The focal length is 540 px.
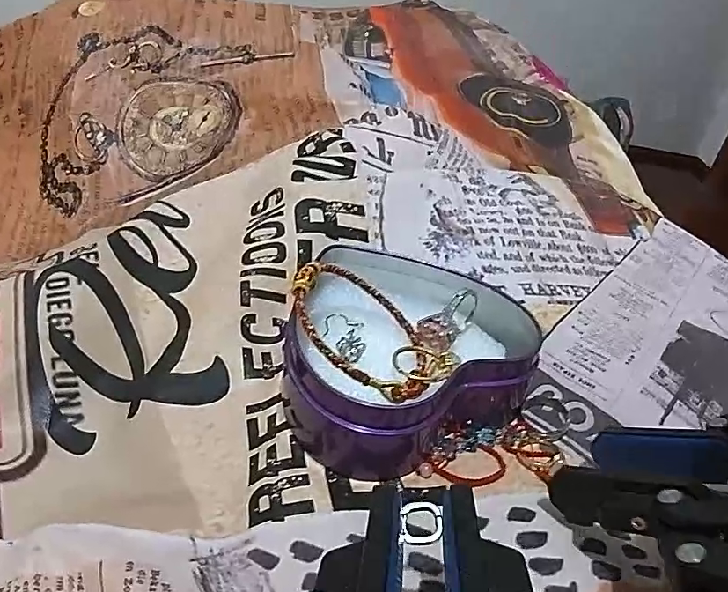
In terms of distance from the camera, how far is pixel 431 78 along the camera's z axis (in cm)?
68.1

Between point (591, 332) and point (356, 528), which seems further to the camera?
point (591, 332)

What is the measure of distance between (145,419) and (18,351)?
7.3cm

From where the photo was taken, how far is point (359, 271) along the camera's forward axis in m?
0.231

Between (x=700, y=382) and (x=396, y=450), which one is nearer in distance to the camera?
(x=396, y=450)

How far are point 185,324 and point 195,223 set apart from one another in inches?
3.76

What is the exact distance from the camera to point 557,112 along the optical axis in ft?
2.158

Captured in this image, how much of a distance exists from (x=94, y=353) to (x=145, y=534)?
107mm

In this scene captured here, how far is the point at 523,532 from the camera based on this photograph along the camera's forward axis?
0.525 ft

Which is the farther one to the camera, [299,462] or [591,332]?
[591,332]

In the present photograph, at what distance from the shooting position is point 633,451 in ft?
0.541

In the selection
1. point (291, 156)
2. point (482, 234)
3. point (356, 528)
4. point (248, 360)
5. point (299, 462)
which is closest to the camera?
point (356, 528)

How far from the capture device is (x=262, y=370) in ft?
0.744

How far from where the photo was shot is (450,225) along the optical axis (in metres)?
0.316

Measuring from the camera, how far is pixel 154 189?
0.465 metres

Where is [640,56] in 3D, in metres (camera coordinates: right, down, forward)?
(0.919, -0.866, 1.577)

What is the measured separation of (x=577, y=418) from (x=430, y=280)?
0.086 m

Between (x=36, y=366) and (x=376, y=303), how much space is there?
0.155m

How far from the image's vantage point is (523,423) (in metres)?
0.209

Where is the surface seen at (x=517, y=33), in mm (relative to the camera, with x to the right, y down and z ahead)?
(435, -810, 1460)

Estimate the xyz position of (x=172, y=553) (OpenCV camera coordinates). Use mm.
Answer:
(-62, 78, 148)

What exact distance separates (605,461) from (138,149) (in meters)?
0.479

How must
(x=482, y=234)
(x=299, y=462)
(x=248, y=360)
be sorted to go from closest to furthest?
(x=299, y=462), (x=248, y=360), (x=482, y=234)
